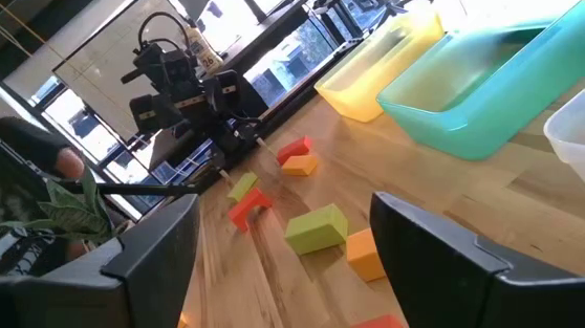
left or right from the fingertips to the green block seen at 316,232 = right
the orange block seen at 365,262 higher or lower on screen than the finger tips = lower
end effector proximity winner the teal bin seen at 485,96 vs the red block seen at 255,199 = the teal bin
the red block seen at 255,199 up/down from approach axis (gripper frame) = 20.6cm down
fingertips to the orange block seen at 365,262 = 20.6cm
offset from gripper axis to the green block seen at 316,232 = 5.1cm right, 14.8cm down
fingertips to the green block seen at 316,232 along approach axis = 20.4cm
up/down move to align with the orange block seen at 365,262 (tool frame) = 13.2cm down
